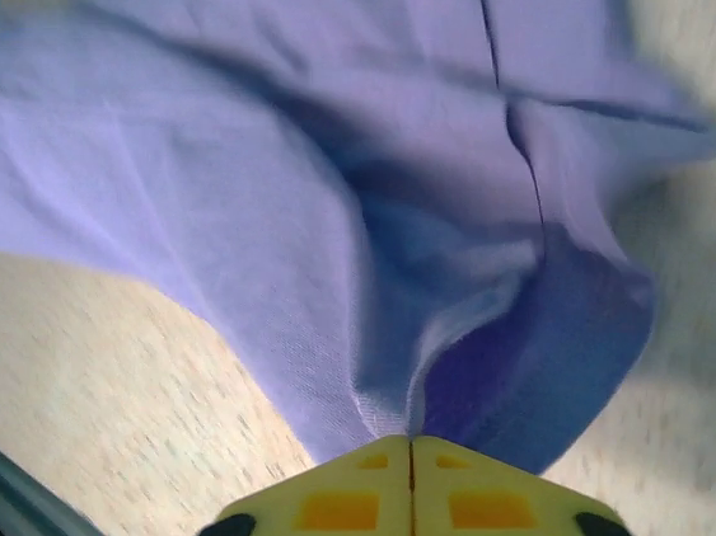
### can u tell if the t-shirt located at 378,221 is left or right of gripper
left

